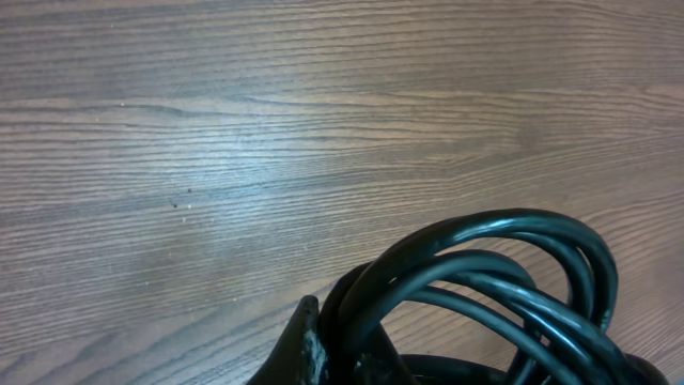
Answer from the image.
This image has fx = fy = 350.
With the point at (143, 240) set to zero depth, the point at (581, 118) sits at 20.5 centimetres.
Out of the point at (426, 154) and the point at (613, 169), the one further from the camera is the point at (613, 169).
Comparing the point at (446, 60) with the point at (641, 159), the nearer to the camera is the point at (446, 60).
